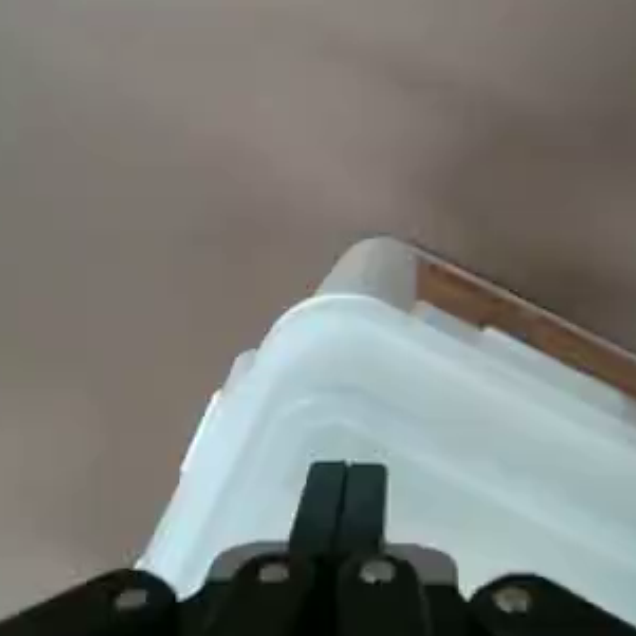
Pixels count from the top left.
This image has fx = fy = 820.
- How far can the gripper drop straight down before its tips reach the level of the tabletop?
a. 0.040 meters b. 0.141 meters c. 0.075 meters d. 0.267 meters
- b
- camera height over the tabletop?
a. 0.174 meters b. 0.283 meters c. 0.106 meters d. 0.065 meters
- b
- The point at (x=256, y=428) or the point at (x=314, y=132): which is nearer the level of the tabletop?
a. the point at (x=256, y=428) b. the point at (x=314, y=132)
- b
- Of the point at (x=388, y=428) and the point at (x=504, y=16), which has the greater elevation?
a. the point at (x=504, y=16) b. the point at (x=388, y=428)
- b
